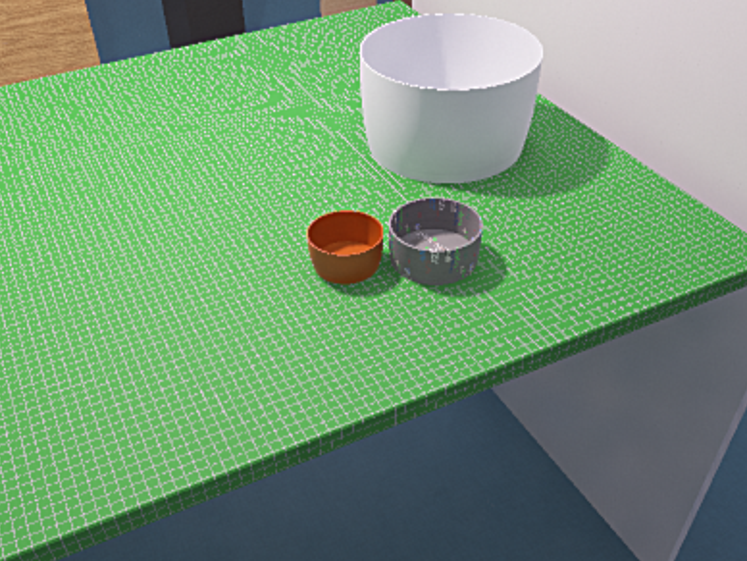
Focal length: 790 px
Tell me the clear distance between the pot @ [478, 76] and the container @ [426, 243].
4.2 inches
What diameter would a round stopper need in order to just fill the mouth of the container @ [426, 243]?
4.2 inches
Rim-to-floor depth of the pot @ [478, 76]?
5.3 inches
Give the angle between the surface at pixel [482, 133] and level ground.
87°
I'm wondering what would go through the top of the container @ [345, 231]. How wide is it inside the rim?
3.5 inches
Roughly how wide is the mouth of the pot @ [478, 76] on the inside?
9.7 inches
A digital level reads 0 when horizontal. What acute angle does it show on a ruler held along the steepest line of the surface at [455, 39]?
89°
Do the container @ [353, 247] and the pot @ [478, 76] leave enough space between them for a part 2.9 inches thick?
yes
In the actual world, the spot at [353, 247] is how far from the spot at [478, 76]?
16.6 inches
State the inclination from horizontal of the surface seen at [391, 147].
83°
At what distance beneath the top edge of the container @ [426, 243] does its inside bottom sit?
1.8 inches
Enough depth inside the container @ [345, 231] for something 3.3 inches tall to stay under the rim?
no
